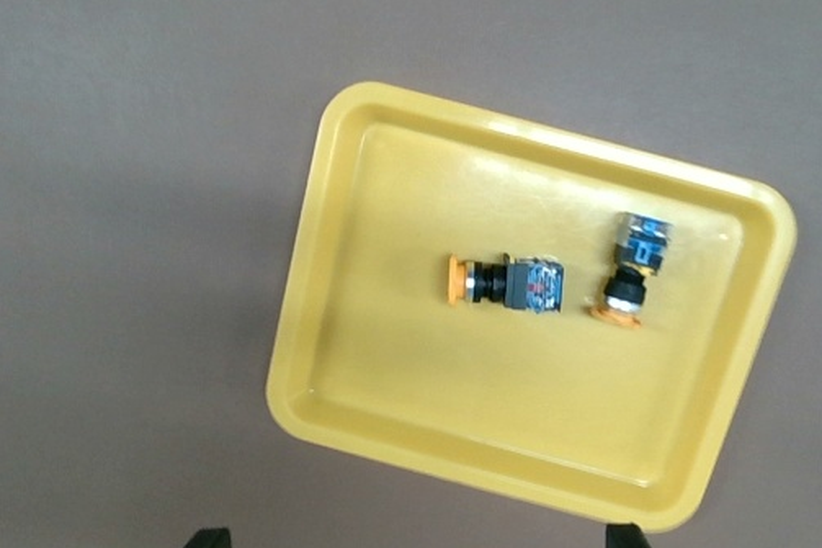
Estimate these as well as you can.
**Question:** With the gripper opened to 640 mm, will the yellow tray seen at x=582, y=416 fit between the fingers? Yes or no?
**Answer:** yes

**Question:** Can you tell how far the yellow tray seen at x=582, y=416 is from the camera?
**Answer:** 484 mm

